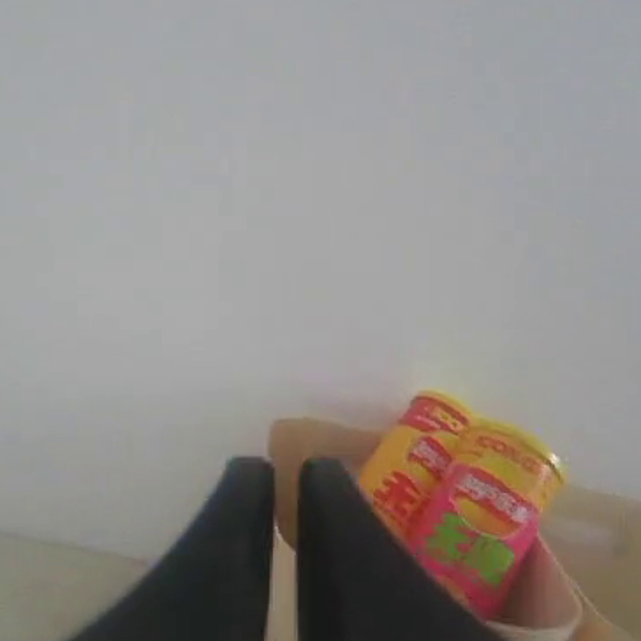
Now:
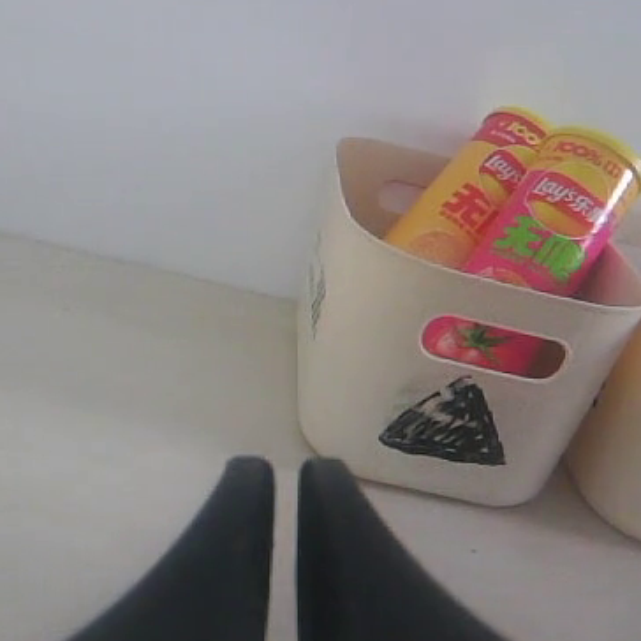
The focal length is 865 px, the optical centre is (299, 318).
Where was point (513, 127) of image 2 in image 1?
[437, 413]
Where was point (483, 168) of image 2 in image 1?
[411, 454]
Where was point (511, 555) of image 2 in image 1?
out of view
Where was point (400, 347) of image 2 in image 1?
out of view
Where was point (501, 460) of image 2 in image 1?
out of view
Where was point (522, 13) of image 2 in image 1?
[439, 307]
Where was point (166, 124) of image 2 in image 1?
[101, 409]
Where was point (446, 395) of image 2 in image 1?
out of view
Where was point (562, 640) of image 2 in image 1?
out of view
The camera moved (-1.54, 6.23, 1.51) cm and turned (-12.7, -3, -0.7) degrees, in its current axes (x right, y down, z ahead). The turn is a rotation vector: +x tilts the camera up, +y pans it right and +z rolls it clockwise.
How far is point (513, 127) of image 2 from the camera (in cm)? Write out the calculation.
In image 1: (437, 413)
Lens distortion: small
Corrected for the turn = (437, 413) rotated by (12.7, 3, 0.7) degrees = (484, 222)
Disparity in y = 222 - 127 = 95 px
Pixels from centre = 222 - 318 = -96 px
Depth = (focal length · move down - pixels from centre · move ahead) / disparity = (865 · 6.23 - (-96) · 1.51) / 95 = (5388.95 - (-144.96)) / 95 = 5533.91 / 95 = 58.3 cm
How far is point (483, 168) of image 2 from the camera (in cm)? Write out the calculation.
In image 1: (411, 454)
Lens distortion: small
Corrected for the turn = (411, 454) rotated by (12.7, 3, 0.7) degrees = (456, 263)
Disparity in y = 263 - 168 = 95 px
Pixels from centre = 263 - 318 = -55 px
Depth = (focal length · move down - pixels from centre · move ahead) / disparity = (865 · 6.23 - (-55) · 1.51) / 95 = (5388.95 - (-83.05)) / 95 = 5472 / 95 = 57.6 cm
